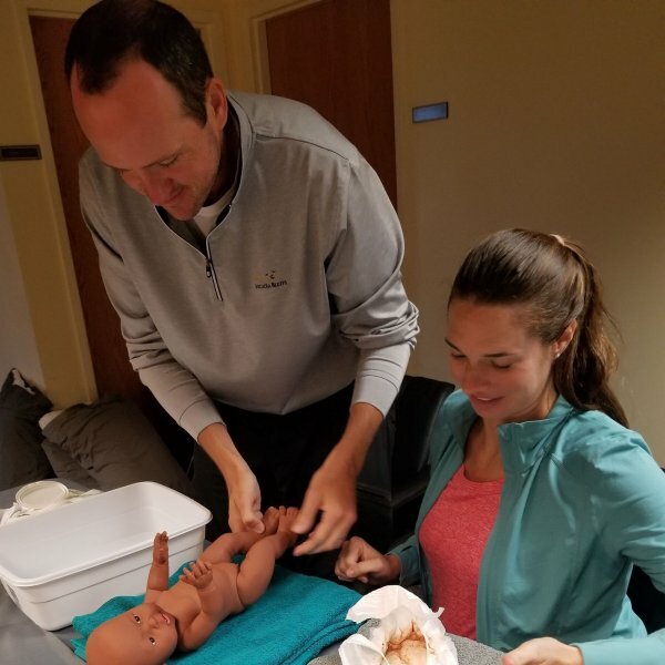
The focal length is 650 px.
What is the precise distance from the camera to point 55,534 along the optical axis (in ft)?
3.95

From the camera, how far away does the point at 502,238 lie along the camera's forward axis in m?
1.06

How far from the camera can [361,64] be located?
286 cm

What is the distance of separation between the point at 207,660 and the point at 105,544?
430mm

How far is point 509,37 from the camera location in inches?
90.1

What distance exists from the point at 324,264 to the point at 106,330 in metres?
2.19

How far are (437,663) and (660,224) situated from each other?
5.68 feet

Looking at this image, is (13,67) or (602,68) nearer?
(602,68)

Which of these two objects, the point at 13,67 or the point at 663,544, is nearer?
the point at 663,544

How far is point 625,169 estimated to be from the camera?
211cm

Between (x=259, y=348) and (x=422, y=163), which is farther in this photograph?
(x=422, y=163)

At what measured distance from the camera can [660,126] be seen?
200 cm

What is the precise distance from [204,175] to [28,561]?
29.1 inches

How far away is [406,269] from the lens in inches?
114

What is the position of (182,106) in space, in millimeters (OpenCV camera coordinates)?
(-218, -327, 941)

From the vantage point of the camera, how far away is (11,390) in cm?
295

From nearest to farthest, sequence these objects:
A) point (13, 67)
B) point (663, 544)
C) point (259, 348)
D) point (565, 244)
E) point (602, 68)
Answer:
point (663, 544), point (565, 244), point (259, 348), point (602, 68), point (13, 67)

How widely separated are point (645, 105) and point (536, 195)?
47 cm

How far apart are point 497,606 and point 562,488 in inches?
8.5

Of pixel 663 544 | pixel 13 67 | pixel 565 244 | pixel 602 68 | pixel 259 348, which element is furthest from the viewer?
pixel 13 67

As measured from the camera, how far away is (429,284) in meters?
2.84

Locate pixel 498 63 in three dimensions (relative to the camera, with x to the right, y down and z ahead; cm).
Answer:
(60, -97, 235)

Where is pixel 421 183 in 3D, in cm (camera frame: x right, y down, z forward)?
(38, -63, 274)
